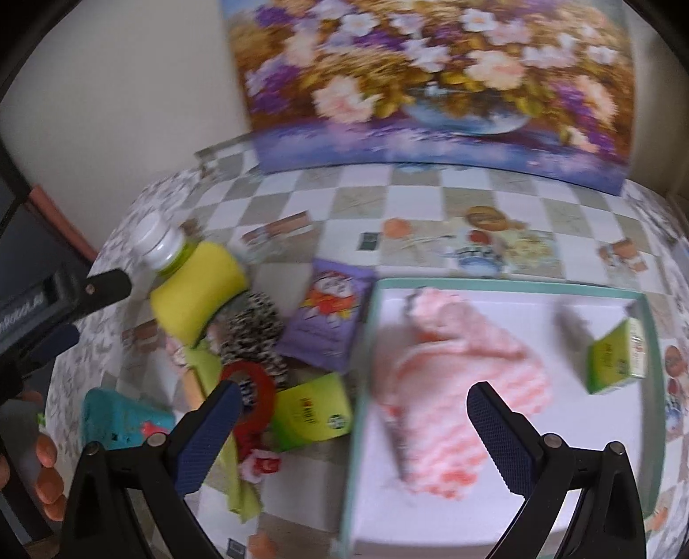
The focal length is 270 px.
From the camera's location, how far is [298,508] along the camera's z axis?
0.16 meters

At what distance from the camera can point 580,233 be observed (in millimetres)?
230

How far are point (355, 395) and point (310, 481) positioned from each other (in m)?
0.08

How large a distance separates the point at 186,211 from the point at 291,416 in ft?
1.36

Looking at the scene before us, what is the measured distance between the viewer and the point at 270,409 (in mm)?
178

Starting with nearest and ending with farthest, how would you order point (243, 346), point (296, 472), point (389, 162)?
point (296, 472) → point (243, 346) → point (389, 162)

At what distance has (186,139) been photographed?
1.575 ft

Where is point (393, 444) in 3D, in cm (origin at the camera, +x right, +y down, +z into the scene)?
(3.6, 12.2, 17.2)

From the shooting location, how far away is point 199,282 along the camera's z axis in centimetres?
23.0

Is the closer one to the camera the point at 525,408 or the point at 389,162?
the point at 525,408

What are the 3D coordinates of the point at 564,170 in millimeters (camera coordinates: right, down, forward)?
(309, -165, 269)

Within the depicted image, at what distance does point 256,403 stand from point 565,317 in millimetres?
277

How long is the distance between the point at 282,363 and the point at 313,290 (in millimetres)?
69

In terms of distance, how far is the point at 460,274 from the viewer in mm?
240

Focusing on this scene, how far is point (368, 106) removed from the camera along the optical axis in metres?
0.30

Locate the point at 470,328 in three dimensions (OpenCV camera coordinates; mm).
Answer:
(96, 36, 188)

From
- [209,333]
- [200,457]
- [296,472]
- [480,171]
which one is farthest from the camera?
[480,171]

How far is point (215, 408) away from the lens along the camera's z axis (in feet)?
0.26

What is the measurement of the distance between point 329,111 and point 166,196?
16.35 inches

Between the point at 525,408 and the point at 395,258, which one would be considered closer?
the point at 525,408

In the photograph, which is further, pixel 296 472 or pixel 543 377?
pixel 296 472

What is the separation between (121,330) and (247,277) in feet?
0.81

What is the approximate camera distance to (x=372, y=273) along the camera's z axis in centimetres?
25.7
